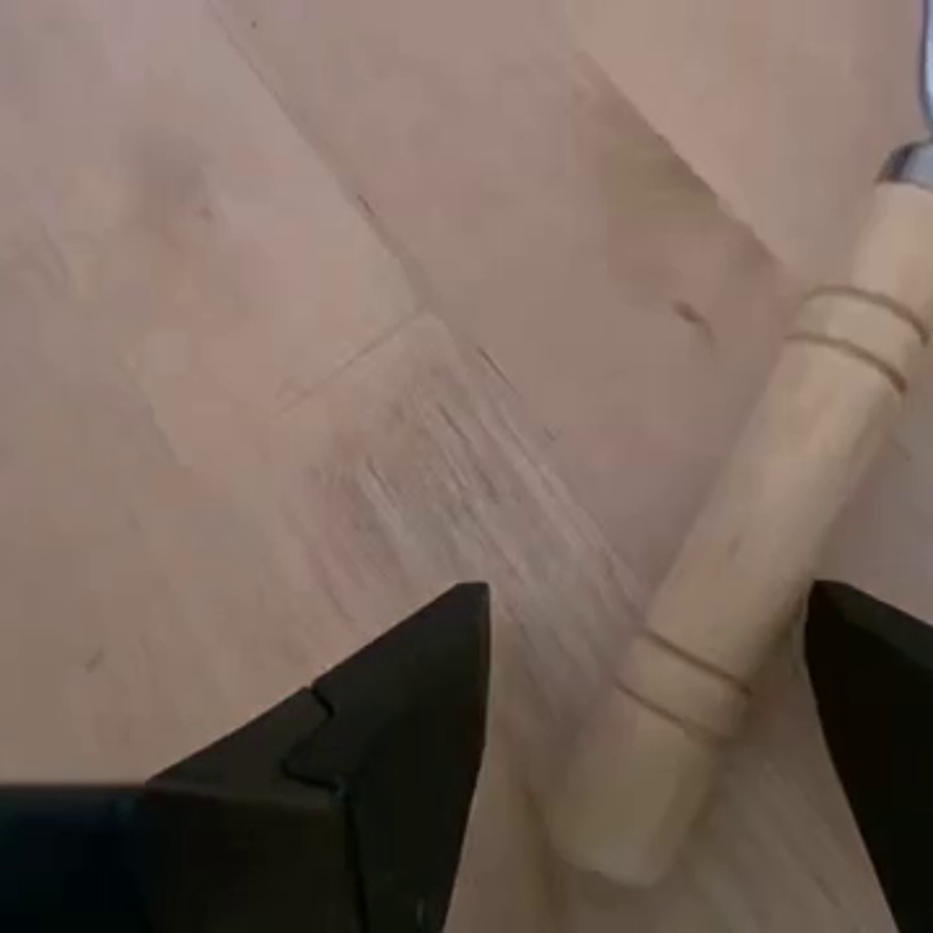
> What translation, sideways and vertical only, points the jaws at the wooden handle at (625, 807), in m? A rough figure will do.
left by 0.00 meters, down by 0.02 meters
